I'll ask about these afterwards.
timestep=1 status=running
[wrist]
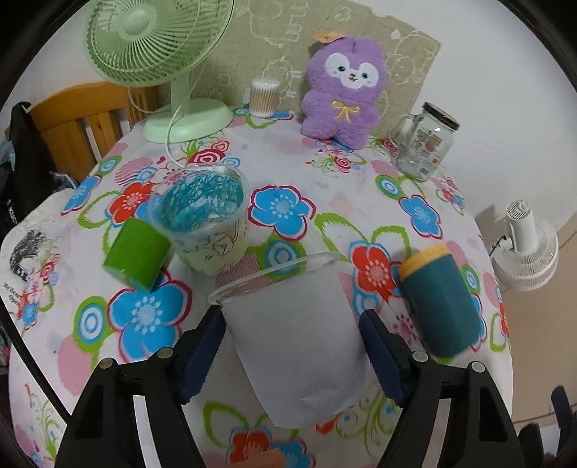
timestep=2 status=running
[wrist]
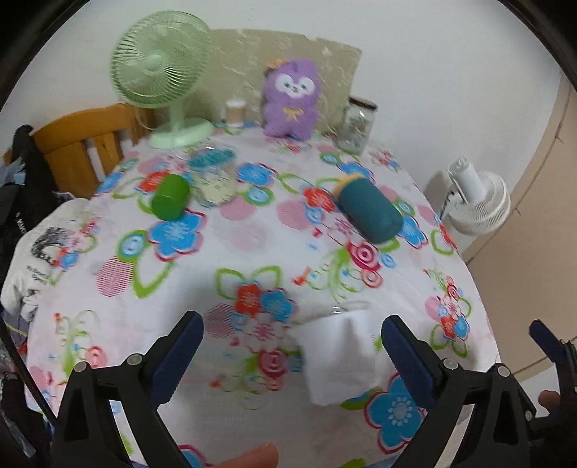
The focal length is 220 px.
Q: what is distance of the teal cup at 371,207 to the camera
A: It's about 11.7 inches away.
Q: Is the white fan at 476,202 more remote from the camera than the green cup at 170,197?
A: yes
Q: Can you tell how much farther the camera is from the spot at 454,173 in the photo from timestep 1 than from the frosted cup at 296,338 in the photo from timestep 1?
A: The gap is 14.9 inches.
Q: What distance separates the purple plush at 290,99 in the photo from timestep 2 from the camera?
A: 17.0 inches.
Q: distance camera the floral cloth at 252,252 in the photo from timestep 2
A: It's about 10.7 inches away.
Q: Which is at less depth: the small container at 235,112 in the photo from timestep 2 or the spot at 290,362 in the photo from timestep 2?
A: The spot at 290,362 in the photo from timestep 2 is nearer.
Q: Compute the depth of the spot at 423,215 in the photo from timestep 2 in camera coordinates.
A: Its depth is about 15.6 inches.
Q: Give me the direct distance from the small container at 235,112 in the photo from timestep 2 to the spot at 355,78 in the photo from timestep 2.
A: Estimated: 13.7 inches.
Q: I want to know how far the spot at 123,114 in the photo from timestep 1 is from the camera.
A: Estimated at 14.1 inches.
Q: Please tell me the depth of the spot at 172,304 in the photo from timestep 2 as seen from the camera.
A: It's roughly 8.3 inches from the lens.
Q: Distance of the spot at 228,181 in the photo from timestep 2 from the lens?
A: The spot at 228,181 in the photo from timestep 2 sits about 11.4 inches away.
